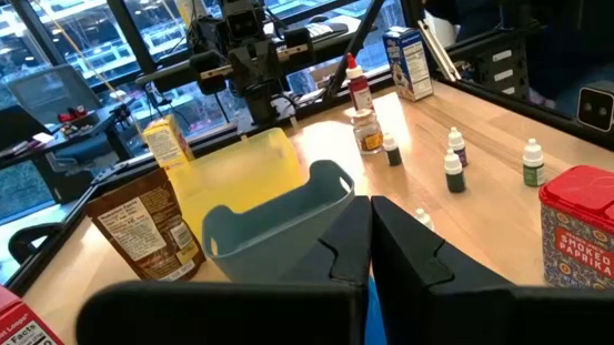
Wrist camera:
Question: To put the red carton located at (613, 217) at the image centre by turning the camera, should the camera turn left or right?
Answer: Right

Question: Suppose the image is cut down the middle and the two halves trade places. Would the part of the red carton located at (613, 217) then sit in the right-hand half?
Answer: No

